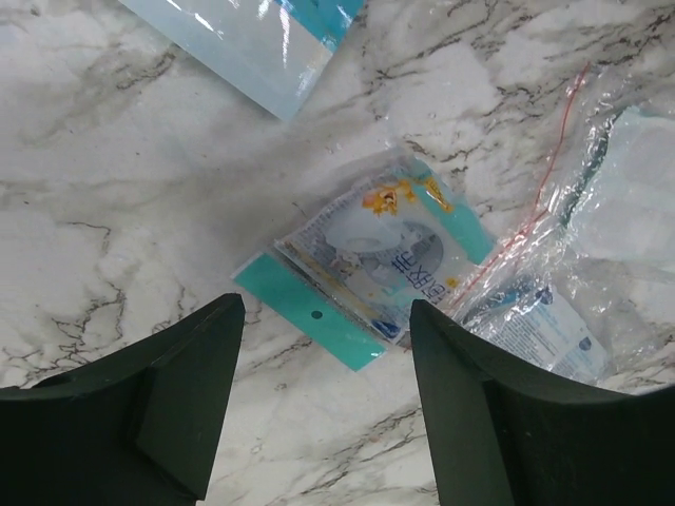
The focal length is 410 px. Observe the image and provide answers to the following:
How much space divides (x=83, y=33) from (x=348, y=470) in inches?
9.42

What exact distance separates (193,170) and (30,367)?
11.2cm

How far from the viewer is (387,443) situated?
23.5cm

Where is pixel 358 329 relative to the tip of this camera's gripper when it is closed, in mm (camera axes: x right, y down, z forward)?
(14, 13, 37)

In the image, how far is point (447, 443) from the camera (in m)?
0.099

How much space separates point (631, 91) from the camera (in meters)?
0.167

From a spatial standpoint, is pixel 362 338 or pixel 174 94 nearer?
pixel 174 94

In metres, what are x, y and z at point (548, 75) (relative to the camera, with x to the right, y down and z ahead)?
(0.081, -0.071, 0.158)

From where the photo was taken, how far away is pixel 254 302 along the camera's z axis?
0.585 ft

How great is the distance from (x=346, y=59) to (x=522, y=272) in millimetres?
125

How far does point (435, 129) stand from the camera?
159 mm

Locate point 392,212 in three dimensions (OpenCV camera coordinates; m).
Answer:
(0.019, -0.016, 0.147)

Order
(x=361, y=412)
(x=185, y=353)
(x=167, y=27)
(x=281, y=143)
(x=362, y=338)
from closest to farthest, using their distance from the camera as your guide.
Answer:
(x=185, y=353) < (x=167, y=27) < (x=281, y=143) < (x=362, y=338) < (x=361, y=412)

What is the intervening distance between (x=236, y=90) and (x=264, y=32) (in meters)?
0.023

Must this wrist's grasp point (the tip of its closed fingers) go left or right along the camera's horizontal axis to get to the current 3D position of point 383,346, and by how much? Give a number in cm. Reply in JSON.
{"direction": "right", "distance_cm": 2.7}

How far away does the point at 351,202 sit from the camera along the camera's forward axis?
0.496ft

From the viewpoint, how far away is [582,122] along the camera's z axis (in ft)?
0.556

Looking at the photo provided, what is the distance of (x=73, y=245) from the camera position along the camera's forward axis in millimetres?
153

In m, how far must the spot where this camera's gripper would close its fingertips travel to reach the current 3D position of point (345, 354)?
0.054

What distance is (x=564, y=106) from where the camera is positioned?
0.542 feet

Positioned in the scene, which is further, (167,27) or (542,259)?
(542,259)

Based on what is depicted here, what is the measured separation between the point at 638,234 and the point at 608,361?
78 millimetres

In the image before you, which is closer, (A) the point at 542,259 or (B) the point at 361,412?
(A) the point at 542,259

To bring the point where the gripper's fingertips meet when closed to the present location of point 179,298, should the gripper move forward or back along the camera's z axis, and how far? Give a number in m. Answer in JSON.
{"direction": "forward", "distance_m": 0.022}

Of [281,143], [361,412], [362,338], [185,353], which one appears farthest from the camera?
[361,412]

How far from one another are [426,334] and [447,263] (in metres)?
0.048

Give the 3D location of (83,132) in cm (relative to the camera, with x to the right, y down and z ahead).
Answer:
(-8.6, -4.2, 13.8)
